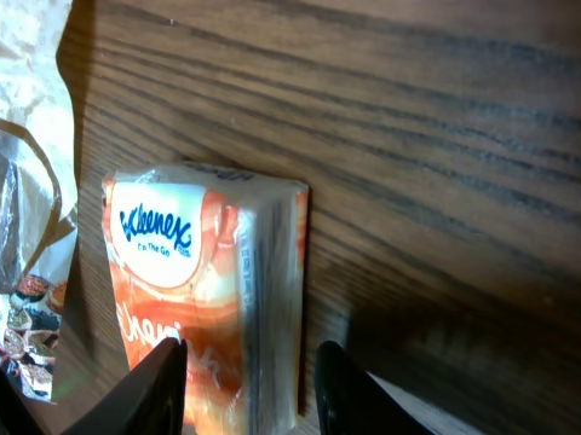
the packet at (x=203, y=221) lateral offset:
0.01 meters to the left
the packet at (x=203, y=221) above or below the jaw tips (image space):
above
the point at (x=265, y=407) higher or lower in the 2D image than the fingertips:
lower
